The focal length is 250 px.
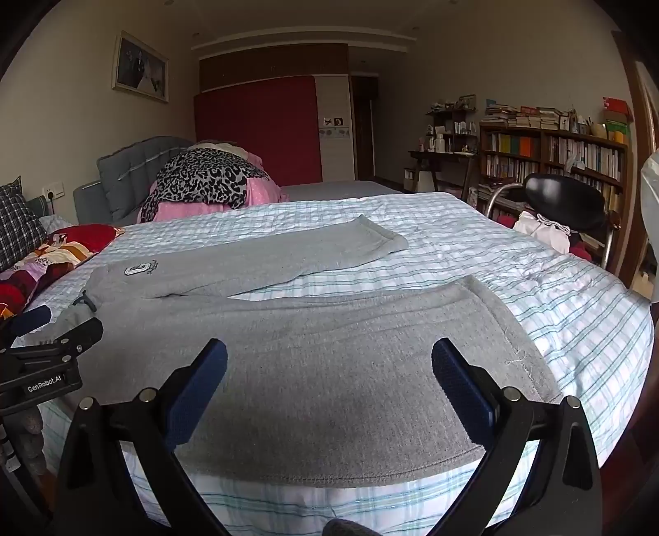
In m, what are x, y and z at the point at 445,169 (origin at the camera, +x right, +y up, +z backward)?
(1.673, 1.410, -3.074)

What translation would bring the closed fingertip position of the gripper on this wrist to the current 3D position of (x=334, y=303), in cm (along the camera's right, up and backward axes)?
(0.9, -0.6, -19.4)

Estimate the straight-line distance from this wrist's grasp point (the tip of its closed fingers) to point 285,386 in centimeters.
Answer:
8.8

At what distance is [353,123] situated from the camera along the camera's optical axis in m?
3.575

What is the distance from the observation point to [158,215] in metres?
1.019

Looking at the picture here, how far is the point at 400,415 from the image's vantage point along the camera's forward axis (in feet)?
0.506

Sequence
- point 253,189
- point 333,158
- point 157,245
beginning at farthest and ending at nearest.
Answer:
point 333,158, point 253,189, point 157,245

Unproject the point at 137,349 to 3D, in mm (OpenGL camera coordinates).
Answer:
(-215, -91, -218)

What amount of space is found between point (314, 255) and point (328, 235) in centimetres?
12.1

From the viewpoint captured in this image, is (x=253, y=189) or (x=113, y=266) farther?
(x=253, y=189)

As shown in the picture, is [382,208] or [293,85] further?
[293,85]

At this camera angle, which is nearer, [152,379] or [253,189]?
[152,379]

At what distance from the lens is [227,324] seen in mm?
282

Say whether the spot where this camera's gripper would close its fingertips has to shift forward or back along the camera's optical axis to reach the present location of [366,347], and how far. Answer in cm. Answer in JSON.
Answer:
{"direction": "forward", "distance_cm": 9.3}

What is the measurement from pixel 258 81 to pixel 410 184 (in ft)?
9.041

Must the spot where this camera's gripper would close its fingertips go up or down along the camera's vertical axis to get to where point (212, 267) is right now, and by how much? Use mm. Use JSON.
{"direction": "up", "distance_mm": 42}

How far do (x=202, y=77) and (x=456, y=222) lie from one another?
166.73 inches

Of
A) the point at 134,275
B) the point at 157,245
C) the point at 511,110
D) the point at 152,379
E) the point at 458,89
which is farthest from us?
the point at 458,89

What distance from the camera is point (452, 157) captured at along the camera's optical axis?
234.1 cm

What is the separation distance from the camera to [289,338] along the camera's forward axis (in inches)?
9.53

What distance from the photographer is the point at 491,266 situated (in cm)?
37.5

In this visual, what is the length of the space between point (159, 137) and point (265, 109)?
186.3cm

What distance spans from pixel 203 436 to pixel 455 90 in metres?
3.661

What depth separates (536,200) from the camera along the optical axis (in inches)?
31.50

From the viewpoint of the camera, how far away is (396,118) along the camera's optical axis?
3.943m

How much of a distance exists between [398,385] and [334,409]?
0.174 feet

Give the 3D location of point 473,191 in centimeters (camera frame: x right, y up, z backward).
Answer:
(152.5, 81.6, -223.3)
